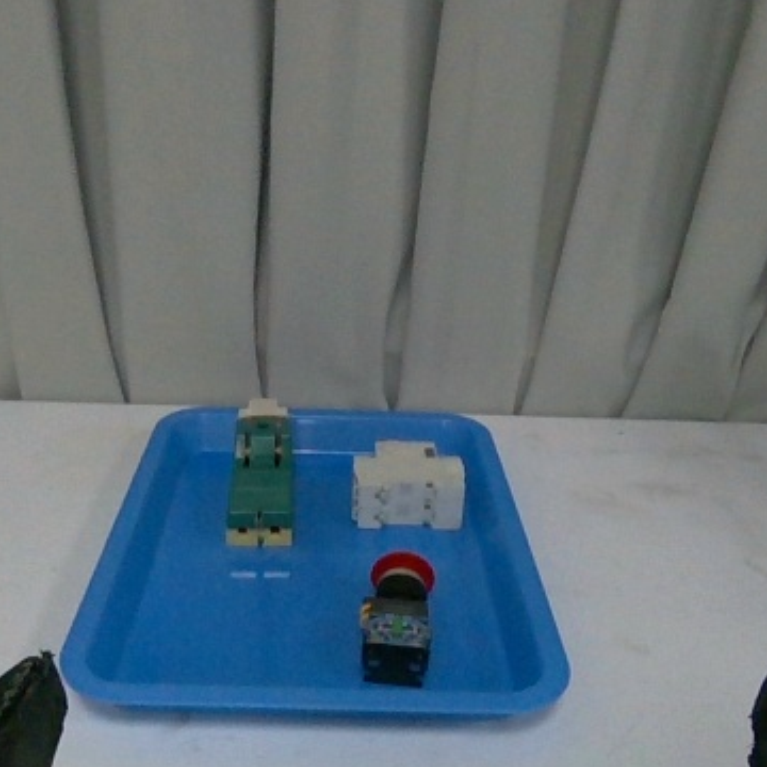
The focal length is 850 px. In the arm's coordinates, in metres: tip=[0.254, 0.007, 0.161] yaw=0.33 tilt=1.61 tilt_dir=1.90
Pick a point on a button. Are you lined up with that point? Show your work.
Button: pixel (401, 621)
Going straight down, the gripper lands: below the picture
Gap right in the picture ≈ 0.042 m
Gap up in the picture ≈ 0.290 m
Picture right, in the arm's axes = (cos(yaw), sin(yaw)) = (cos(0.33), sin(0.33)) = (0.946, 0.324)
Picture up, in the arm's axes = (-sin(yaw), cos(yaw)) = (-0.324, 0.946)
Move = gap right × picture right + gap up × picture up = 0.042 × (0.946, 0.324) + 0.290 × (-0.324, 0.946) = (-0.054, 0.288) m
Target = tip + move = (0.254, 0.007) + (-0.054, 0.288) = (0.200, 0.295) m
Length of the move = √((-0.054)² + 0.288²) = 0.293 m
Lined up (within 0.02 m)? 0.293 ≥ 0.02, so no
